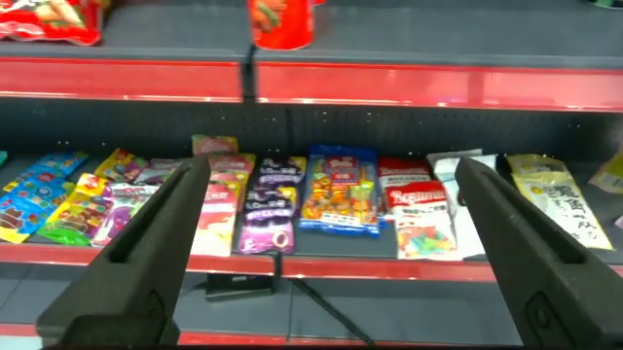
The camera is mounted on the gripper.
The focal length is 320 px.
1. Is point (128, 304) more distant from the camera than 3cm? True or false?
True
2. Is point (581, 301) more distant from the camera than 3cm? True or false?
True
3. Is point (570, 68) more distant from the camera than 10cm? True or false?
True
